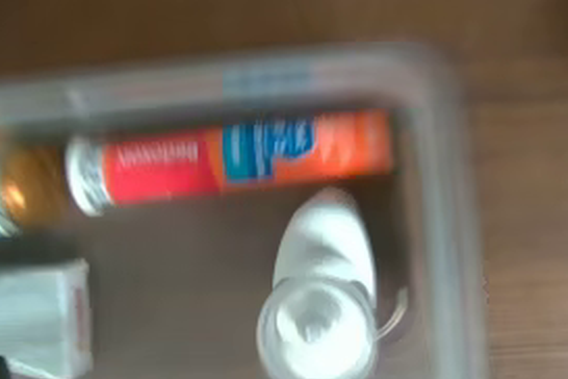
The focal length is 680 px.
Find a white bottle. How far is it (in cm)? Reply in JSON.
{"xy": [319, 313], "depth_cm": 19.3}
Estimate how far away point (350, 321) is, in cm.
19.5
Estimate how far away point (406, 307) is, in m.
0.305
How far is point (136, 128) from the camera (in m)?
0.328
